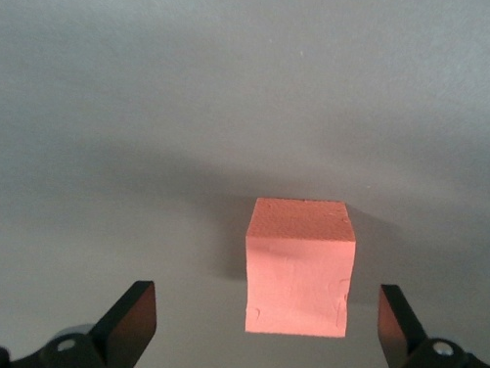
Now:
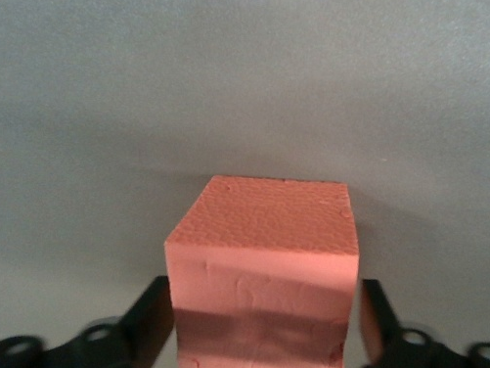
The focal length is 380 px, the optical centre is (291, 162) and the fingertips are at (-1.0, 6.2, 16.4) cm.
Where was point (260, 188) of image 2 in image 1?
[290, 205]
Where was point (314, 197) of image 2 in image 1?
[325, 210]
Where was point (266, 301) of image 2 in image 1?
[303, 269]
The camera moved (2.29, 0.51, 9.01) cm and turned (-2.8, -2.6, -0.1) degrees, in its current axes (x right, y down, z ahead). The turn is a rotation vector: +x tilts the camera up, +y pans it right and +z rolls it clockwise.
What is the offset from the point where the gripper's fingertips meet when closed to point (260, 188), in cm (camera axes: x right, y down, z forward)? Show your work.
Same point in image 1: (290, 205)
Lens distortion: small
With the camera's turn undone = (290, 205) rotated by (2.8, 2.6, 0.1) degrees = (307, 186)
Parallax in x = 307 − 260 = 47 px
Pixels from centre = 307 − 291 = 16 px
Depth = (focal length × move right − pixels from centre × move ahead) ÷ parallax = (380 × 2.29 − 16 × 9.01) ÷ 47 = (870.2 − 144.16) ÷ 47 = 726.04 ÷ 47 = 15.4 cm
Right of the camera = (x − centre x) × depth ÷ focal length = (260 − 291) × 15.4 ÷ 380 = -1.3 cm
Down from the camera = (y − centre y) × depth ÷ focal length = (188 − 162) × 15.4 ÷ 380 = 1.1 cm
From the fingertips = (right, down, depth) − fingertips = (-1.3, 1.1, 15.4) − (-1.0, 6.2, 16.4) = (-0.3, -5.1, -1.0) cm
Between the fingers? no
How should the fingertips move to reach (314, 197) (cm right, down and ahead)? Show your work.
Same point in image 1: (325, 210)
Lens distortion: small
With the camera's turn undone = (325, 210) rotated by (2.8, 2.6, 0.1) degrees = (342, 192)
Parallax in x = 342 − 314 = 28 px
Pixels from centre = 342 − 291 = 51 px
Depth = (focal length × move right − pixels from centre × move ahead) ÷ parallax = (380 × 2.29 − 51 × 9.01) ÷ 28 = (870.2 − 459.51) ÷ 28 = 410.69 ÷ 28 = 14.7 cm
Right of the camera = (x − centre x) × depth ÷ focal length = (314 − 291) × 14.7 ÷ 380 = 0.9 cm
Down from the camera = (y − centre y) × depth ÷ focal length = (197 − 162) × 14.7 ÷ 380 = 1.4 cm
From the fingertips = (right, down, depth) − fingertips = (0.9, 1.4, 14.7) − (-1.0, 6.2, 16.4) = (1.9, -4.8, -1.7) cm
Between the fingers? no
